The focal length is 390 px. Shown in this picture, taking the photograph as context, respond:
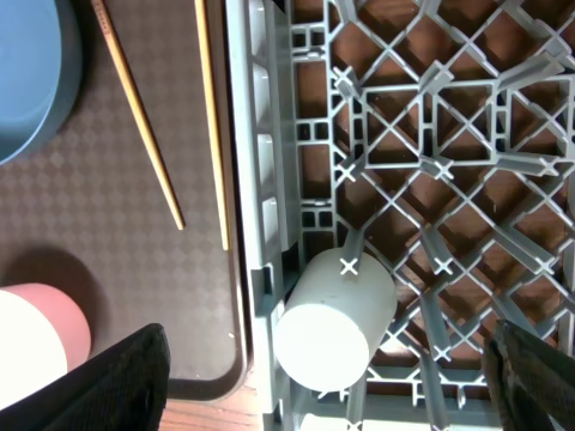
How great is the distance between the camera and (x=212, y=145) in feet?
1.046

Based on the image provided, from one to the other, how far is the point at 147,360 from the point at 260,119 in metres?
0.169

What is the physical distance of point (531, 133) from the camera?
25.7 centimetres

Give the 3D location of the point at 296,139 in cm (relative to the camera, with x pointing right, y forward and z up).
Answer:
(0.7, 29.5, 5.8)

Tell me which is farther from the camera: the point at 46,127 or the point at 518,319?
the point at 46,127

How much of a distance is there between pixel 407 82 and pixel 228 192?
0.164m

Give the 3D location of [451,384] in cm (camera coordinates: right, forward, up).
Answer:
(13.6, 31.1, -14.1)

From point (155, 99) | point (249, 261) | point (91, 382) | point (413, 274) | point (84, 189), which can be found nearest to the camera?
point (91, 382)

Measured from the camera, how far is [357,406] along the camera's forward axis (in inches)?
10.15

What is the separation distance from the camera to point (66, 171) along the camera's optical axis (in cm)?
36.1

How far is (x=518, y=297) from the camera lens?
0.289 m

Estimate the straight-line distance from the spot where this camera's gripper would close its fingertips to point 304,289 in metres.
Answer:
0.157

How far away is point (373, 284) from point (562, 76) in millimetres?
191

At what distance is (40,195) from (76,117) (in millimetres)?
82

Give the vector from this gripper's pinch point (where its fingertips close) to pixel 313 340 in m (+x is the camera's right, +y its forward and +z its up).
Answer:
(0.008, 0.137, -0.040)

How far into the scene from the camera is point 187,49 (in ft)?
1.031

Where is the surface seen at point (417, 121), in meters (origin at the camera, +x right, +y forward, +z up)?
(0.096, 0.278, 0.069)

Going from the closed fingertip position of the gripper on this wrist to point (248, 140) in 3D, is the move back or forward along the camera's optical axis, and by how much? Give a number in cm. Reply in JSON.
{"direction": "forward", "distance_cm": 12.3}

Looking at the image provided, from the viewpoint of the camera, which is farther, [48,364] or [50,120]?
[48,364]

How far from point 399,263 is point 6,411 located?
26.5 cm

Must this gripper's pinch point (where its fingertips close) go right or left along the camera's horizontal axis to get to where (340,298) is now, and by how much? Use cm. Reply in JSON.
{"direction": "right", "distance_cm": 2.4}

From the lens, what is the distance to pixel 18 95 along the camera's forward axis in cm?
35.5

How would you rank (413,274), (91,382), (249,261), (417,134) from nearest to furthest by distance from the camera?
1. (91,382)
2. (249,261)
3. (417,134)
4. (413,274)

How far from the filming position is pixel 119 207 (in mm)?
355

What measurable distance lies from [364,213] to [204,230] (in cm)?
13.7

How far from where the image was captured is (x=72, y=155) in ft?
1.169

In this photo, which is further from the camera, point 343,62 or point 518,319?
point 343,62
